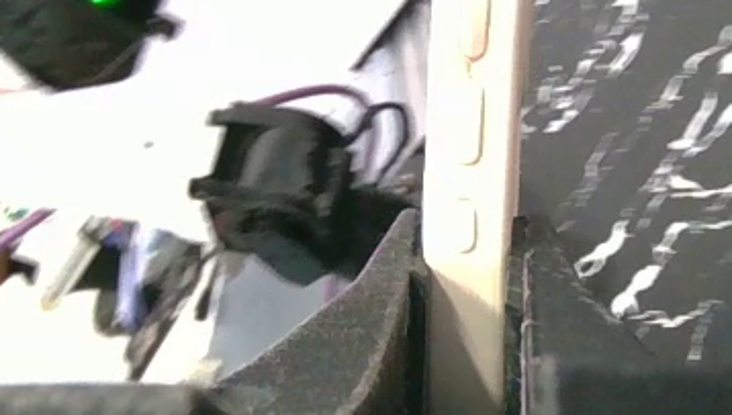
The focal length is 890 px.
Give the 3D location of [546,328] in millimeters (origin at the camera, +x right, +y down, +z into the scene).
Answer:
(19, 12, 92)

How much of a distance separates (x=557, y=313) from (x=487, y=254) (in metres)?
0.02

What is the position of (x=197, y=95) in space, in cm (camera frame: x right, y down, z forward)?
(-14.9, -10.4, 83.8)

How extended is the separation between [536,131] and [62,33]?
267 mm

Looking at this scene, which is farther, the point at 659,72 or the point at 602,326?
the point at 659,72

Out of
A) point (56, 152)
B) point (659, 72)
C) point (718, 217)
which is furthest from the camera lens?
point (56, 152)

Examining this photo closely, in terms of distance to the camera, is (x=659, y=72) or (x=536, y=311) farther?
(x=659, y=72)

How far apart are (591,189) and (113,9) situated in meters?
0.24

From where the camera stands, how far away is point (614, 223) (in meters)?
0.42

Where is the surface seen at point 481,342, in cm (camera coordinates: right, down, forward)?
(1.5, 1.7, 11.5)

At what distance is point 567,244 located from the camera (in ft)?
1.47

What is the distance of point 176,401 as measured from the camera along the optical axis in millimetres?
43

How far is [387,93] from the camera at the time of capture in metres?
0.75

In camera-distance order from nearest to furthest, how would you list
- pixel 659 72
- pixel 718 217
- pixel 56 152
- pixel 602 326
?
pixel 602 326 < pixel 718 217 < pixel 659 72 < pixel 56 152

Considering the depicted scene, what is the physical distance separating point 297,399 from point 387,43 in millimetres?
744

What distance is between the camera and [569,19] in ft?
1.75

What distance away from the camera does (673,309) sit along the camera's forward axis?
0.36m

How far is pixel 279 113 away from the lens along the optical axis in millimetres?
516

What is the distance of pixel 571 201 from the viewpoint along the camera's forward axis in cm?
45.9

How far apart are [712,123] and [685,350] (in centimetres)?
10.5

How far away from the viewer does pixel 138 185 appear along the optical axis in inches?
19.90

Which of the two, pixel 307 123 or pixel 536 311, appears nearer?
pixel 536 311

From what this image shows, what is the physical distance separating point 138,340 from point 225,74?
0.38m
